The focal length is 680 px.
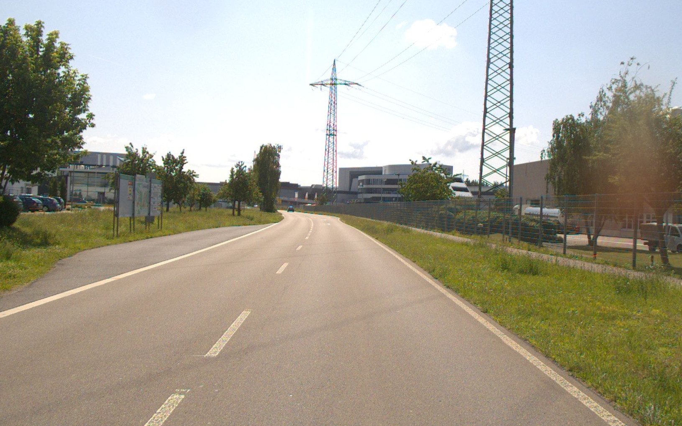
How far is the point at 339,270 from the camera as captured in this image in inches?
649

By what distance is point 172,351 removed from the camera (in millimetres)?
7182

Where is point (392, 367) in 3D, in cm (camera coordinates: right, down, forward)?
(50, 143, 659)

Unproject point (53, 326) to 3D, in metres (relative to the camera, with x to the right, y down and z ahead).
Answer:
(-3.61, 1.36, 8.56)

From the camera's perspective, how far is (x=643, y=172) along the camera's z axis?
816 inches

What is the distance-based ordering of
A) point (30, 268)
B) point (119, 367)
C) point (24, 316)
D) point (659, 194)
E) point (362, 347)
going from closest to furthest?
point (119, 367), point (362, 347), point (24, 316), point (30, 268), point (659, 194)

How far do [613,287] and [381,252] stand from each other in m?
11.5

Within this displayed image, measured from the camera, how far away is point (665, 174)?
793 inches

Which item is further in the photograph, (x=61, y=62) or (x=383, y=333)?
(x=61, y=62)

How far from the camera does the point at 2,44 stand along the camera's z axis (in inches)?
865

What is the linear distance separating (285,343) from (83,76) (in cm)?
1994

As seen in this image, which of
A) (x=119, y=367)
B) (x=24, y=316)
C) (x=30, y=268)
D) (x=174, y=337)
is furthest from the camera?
(x=30, y=268)

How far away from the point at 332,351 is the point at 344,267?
10182 mm

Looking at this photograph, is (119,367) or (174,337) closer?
(119,367)

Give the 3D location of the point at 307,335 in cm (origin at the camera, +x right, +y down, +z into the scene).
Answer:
(-41, 140, 816)

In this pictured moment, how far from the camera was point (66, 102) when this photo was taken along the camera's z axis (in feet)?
80.2

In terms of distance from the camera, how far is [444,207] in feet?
147

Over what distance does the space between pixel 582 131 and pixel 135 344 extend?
4301cm

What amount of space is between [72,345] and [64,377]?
1.39 m

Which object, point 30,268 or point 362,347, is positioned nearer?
point 362,347

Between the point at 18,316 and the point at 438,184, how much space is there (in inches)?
2127

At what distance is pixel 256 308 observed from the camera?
10292mm

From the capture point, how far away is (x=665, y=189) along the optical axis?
66.4ft
